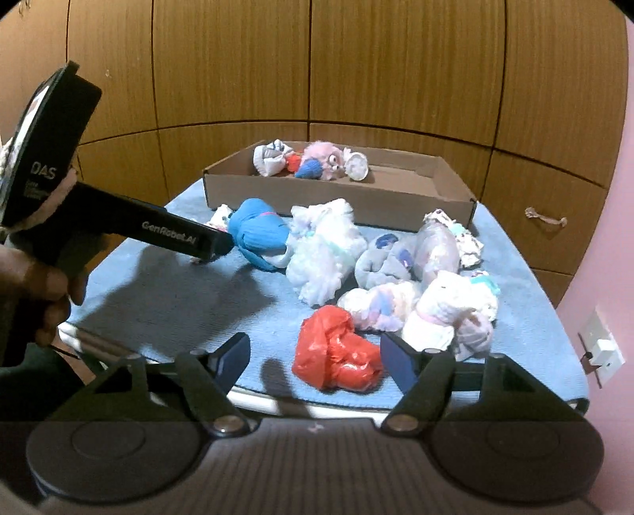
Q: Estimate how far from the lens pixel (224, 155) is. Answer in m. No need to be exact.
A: 0.54
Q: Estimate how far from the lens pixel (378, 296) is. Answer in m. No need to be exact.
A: 0.18
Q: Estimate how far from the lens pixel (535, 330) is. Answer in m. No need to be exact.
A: 0.19
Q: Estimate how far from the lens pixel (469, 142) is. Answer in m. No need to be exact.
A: 0.42
